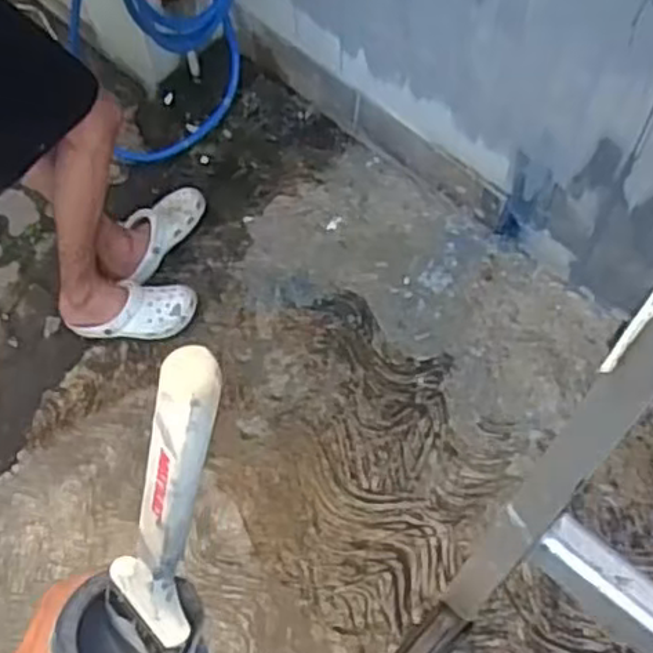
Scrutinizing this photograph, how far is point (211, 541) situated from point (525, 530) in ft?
3.905

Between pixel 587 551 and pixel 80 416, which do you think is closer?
pixel 587 551

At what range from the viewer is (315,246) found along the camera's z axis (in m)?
1.879

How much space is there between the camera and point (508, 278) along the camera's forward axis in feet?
5.924

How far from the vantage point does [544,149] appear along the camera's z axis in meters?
1.585

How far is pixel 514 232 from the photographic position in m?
1.822

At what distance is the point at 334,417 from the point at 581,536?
1.219 metres

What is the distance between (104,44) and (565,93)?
1.118m

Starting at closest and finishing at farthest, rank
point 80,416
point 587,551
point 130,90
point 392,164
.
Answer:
point 587,551 < point 80,416 < point 392,164 < point 130,90

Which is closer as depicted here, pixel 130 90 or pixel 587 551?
pixel 587 551

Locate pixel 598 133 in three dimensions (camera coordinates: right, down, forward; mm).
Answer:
(452, -318, 1486)

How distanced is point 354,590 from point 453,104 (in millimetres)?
941

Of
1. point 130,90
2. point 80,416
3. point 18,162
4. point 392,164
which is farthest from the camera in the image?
point 130,90

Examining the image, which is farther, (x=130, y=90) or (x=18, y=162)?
(x=130, y=90)

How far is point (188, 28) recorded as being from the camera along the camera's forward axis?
185.1 centimetres

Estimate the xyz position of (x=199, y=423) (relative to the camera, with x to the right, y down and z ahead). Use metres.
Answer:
(-0.041, 0.032, 0.273)

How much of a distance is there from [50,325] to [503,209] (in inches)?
38.28

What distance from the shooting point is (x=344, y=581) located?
1.529 metres

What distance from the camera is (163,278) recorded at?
1828mm

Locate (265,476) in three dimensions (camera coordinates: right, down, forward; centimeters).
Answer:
(-11.8, 29.3, 162.1)

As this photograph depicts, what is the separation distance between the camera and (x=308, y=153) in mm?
1976

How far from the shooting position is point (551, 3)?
1.373m

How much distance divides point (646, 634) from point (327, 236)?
149.1cm
